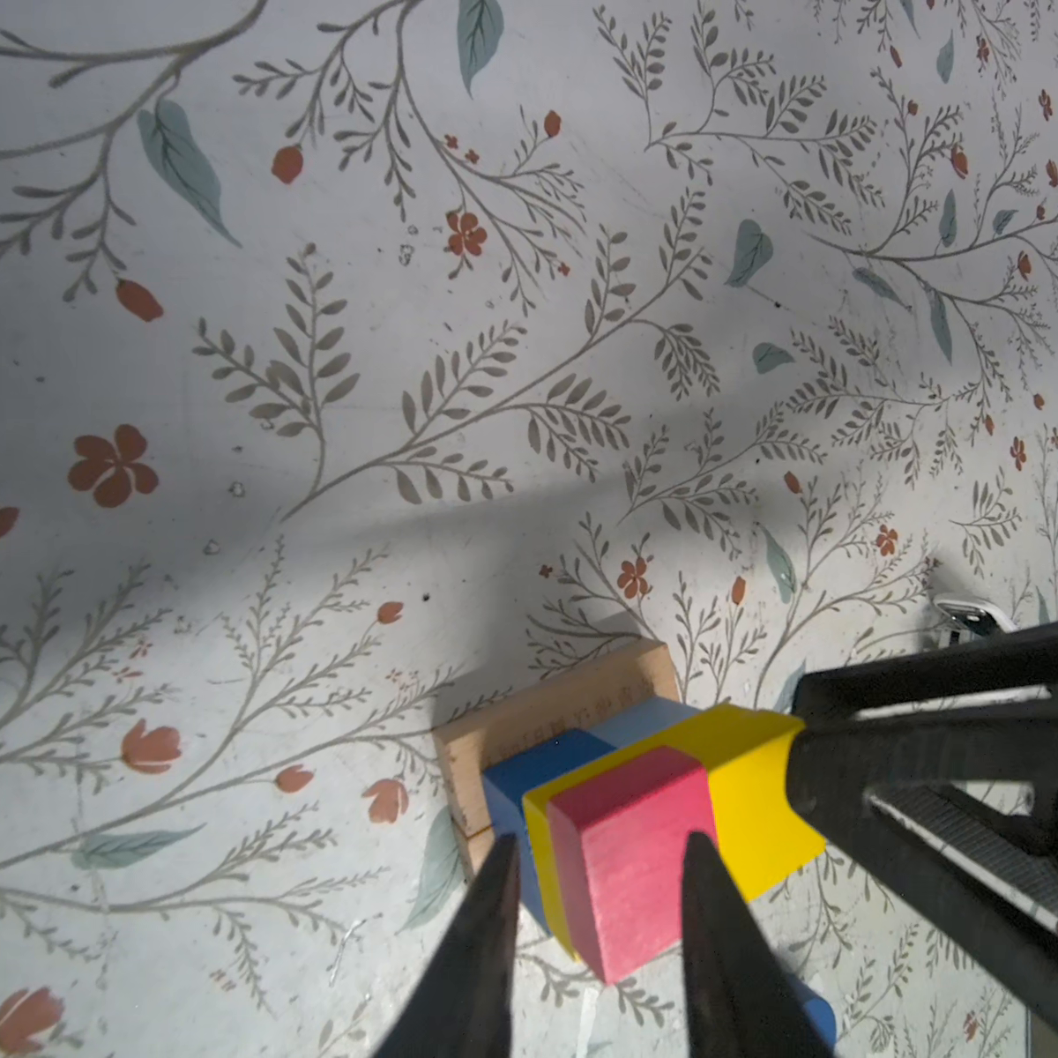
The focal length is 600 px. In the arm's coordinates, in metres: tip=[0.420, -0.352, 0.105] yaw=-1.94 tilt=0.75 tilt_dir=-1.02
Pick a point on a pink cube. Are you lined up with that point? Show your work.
Pink cube: pixel (628, 852)
Where the gripper would land if lowered straight down: (537, 827)
Error right in the image ~ 0.014 m
Error up in the image ~ -0.004 m
Image right, in the arm's axes = (cos(yaw), sin(yaw)) = (cos(-1.94), sin(-1.94)) = (-0.361, -0.933)
Image up, in the arm's axes = (-sin(yaw), cos(yaw)) = (0.933, -0.361)
Move = error right * image right + error up * image up = 0.014 * (-0.361, -0.933) + (-0.004) * (0.933, -0.361) = (-0.009, -0.012) m
Target = tip + move = (0.420, -0.352) + (-0.009, -0.012) = (0.411, -0.364) m
Distance to move = sqrt((-0.009)**2 + (-0.012)**2) = 0.015 m
Lined up (within 0.02 m)? 0.015 < 0.02, so yes
